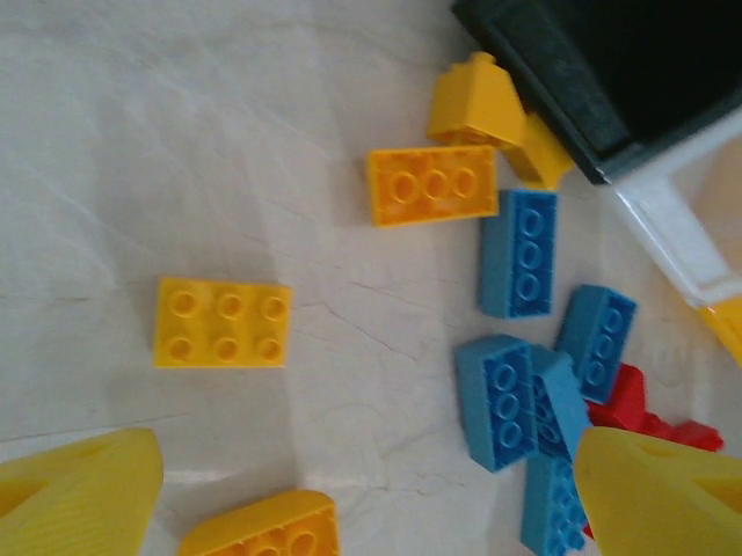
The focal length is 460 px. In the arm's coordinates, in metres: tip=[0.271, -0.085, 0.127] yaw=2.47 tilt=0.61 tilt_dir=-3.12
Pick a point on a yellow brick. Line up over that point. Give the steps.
Yellow brick: at (223, 322)
Going straight down, the gripper lands at: (254, 357)
Offset right in the image ≈ -0.011 m
Offset up in the image ≈ 0.014 m
Image right, in the arm's axes = (cos(yaw), sin(yaw)) = (cos(2.47), sin(2.47)) = (-0.783, 0.622)
Image up, in the arm's axes = (-sin(yaw), cos(yaw)) = (-0.622, -0.783)
Move = offset right · image right + offset up · image up = -0.011 · (-0.783, 0.622) + 0.014 · (-0.622, -0.783) = (0.000, -0.018) m
Goal = tip + move = (0.271, -0.085) + (0.000, -0.018) = (0.271, -0.103) m
Distance to move = √(0.000² + (-0.018)²) = 0.018 m
Lined up to begin with (within 0.02 m)? 0.018 < 0.02, so yes
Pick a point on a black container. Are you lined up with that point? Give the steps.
Black container: at (615, 71)
Going straight down, the gripper lands at: (254, 357)
Offset right in the image ≈ 0.158 m
Offset up in the image ≈ 0.121 m
Image right, in the arm's axes = (cos(yaw), sin(yaw)) = (cos(2.47), sin(2.47)) = (-0.783, 0.622)
Image up, in the arm's axes = (-sin(yaw), cos(yaw)) = (-0.622, -0.783)
Move = offset right · image right + offset up · image up = 0.158 · (-0.783, 0.622) + 0.121 · (-0.622, -0.783) = (-0.199, 0.004) m
Goal = tip + move = (0.271, -0.085) + (-0.199, 0.004) = (0.072, -0.081) m
Distance to move = √((-0.199)² + 0.004²) = 0.199 m
Lined up (within 0.02 m)? 0.199 ≥ 0.02, so no
